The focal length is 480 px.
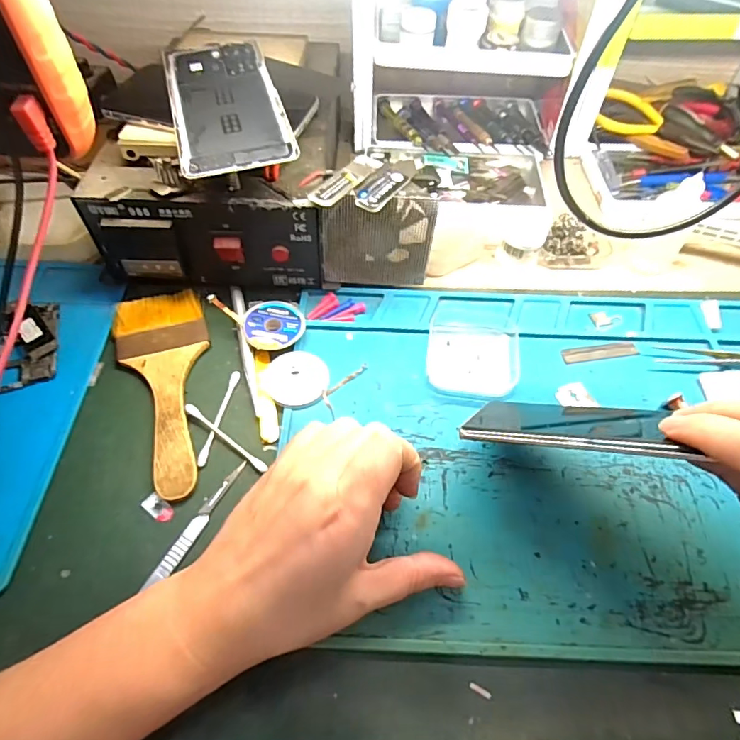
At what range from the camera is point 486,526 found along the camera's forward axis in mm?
283

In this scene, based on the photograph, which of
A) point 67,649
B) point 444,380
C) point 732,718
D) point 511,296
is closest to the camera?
point 67,649

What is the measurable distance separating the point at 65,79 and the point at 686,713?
428 millimetres

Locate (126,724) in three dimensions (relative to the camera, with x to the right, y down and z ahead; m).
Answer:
(-0.099, 0.144, 0.198)

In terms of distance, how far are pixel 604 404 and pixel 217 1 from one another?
0.530m

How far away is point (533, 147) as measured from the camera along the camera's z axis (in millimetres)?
483

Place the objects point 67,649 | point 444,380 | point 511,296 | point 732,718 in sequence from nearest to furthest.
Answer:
point 67,649, point 732,718, point 444,380, point 511,296

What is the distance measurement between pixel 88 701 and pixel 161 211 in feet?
0.885

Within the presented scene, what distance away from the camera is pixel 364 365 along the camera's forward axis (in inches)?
13.50

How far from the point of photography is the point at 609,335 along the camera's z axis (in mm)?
366

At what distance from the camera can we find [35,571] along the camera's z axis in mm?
265

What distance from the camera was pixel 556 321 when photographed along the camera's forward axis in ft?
1.216

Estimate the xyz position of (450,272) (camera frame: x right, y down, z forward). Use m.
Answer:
(0.069, -0.084, 0.414)

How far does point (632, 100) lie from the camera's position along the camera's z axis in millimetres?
496

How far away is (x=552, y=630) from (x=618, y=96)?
0.516 meters

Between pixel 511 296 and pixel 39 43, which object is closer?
pixel 39 43

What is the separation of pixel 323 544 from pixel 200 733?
4.21 inches

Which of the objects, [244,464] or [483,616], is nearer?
[483,616]

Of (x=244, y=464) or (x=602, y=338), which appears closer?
(x=244, y=464)

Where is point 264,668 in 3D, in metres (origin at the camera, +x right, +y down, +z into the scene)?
(-0.051, 0.145, 0.238)

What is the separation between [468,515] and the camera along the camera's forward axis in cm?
28.7

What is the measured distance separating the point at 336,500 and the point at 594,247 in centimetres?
33.1

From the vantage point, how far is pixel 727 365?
34.8cm
